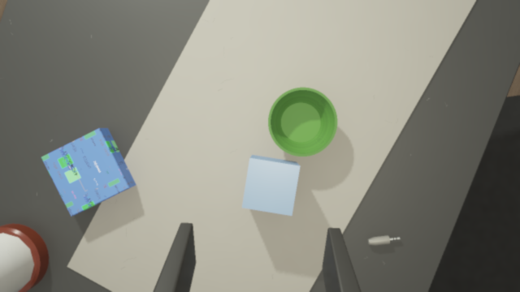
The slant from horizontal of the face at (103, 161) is 0 deg.
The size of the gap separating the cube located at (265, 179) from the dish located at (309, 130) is 9 mm.
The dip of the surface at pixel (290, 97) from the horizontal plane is 63 deg.
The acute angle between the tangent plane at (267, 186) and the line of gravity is 90 deg.
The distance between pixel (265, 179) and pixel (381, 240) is 173 mm.
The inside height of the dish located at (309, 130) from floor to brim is 26 mm.
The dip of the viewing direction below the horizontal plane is 87 deg.
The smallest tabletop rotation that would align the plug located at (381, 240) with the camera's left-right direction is 7 deg.
